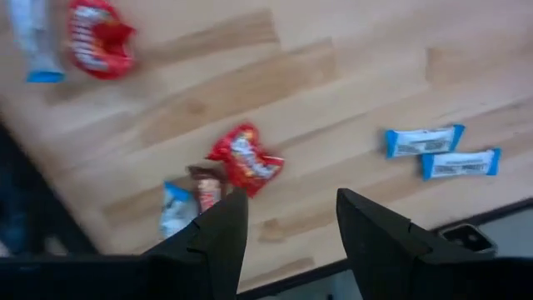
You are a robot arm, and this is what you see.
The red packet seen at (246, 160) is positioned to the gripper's left.
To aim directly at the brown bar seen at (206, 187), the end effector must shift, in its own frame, down.
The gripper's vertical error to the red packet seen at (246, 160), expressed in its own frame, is 4.7 cm down.
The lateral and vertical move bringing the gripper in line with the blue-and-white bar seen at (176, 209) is 11.0 cm to the left and 10.2 cm down.
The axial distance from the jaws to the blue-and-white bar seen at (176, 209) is 15.6 cm.
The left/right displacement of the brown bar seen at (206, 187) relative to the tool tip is 7.8 cm to the left.
